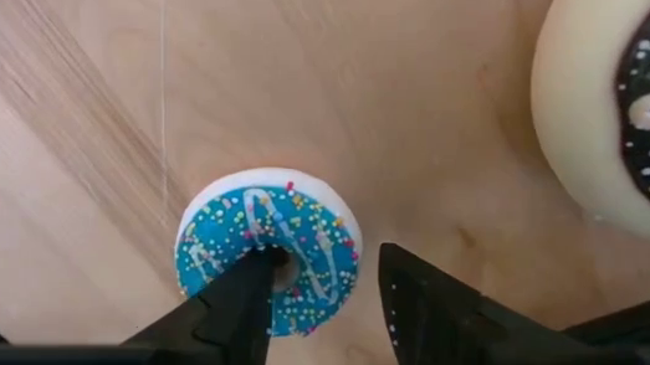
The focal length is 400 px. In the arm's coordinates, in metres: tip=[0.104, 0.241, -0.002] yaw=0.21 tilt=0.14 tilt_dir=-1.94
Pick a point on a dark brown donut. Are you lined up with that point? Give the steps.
Dark brown donut: at (627, 99)
Spot straight below the gripper: (333, 261)
Gap right in the image: about 0.048 m
Gap up in the image: about 0.049 m
Image right, in the arm's axes = (cos(yaw), sin(yaw)) = (cos(0.21), sin(0.21)) = (0.978, 0.208)
Image up, in the arm's axes = (-sin(yaw), cos(yaw)) = (-0.208, 0.978)
Move = gap right * image right + gap up * image up = 0.048 * (0.978, 0.208) + 0.049 * (-0.208, 0.978) = (0.037, 0.058) m
Target = tip + move = (0.104, 0.241) + (0.037, 0.058) = (0.141, 0.299) m
Distance to move = sqrt(0.037^2 + 0.058^2) = 0.069 m
Lined up (within 0.02 m)? 0.069 >= 0.02, so no
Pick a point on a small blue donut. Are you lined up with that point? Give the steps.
Small blue donut: at (317, 241)
Spot straight below the gripper: (333, 261)
Gap right in the image: about -0.004 m
Gap up in the image: about 0.013 m
Image right, in the arm's axes = (cos(yaw), sin(yaw)) = (cos(0.21), sin(0.21)) = (0.978, 0.208)
Image up, in the arm's axes = (-sin(yaw), cos(yaw)) = (-0.208, 0.978)
Move = gap right * image right + gap up * image up = -0.004 * (0.978, 0.208) + 0.013 * (-0.208, 0.978) = (-0.007, 0.012) m
Target = tip + move = (0.104, 0.241) + (-0.007, 0.012) = (0.097, 0.253) m
Distance to move = sqrt((-0.007)^2 + 0.012^2) = 0.014 m
Lined up (within 0.02 m)? 0.014 < 0.02, so yes
